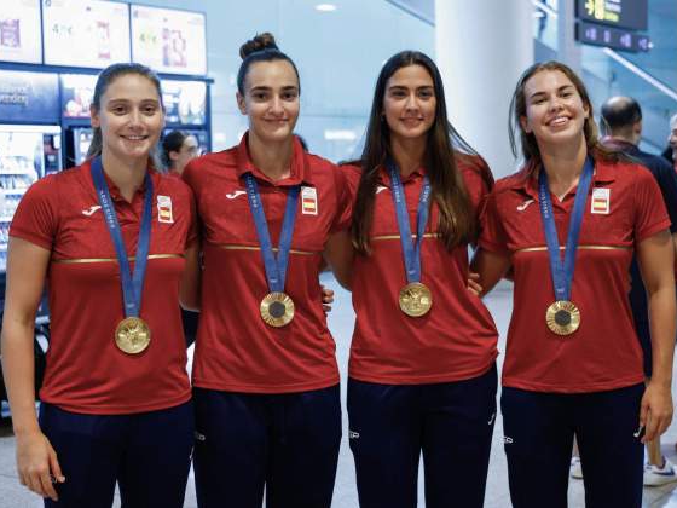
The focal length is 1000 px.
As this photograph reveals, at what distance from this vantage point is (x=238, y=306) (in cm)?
284

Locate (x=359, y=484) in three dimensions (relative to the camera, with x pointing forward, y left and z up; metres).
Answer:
(3.07, -0.06, -0.71)

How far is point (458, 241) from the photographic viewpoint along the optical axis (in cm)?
303

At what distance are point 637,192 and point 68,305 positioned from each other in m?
1.66

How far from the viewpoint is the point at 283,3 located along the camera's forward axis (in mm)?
13389

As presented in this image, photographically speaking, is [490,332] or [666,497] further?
[666,497]

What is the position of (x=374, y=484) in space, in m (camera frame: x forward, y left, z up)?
(3.02, -0.11, -0.70)

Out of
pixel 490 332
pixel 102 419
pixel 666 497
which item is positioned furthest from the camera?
pixel 666 497

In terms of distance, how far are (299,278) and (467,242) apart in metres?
0.57

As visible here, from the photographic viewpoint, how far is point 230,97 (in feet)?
41.2

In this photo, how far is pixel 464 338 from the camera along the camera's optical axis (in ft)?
9.86

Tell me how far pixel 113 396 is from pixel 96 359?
0.34 feet

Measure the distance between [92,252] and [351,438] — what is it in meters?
1.01

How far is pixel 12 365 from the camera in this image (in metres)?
2.58

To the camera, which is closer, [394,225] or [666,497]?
[394,225]

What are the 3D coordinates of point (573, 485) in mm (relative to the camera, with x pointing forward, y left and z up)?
(4843, -1138, -1121)

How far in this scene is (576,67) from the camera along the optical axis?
11.7 metres

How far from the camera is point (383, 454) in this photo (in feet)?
9.82

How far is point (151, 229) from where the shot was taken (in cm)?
269

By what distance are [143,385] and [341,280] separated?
2.86 ft

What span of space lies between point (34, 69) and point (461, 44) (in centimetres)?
430

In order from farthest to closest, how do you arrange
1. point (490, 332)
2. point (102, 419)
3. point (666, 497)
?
point (666, 497), point (490, 332), point (102, 419)
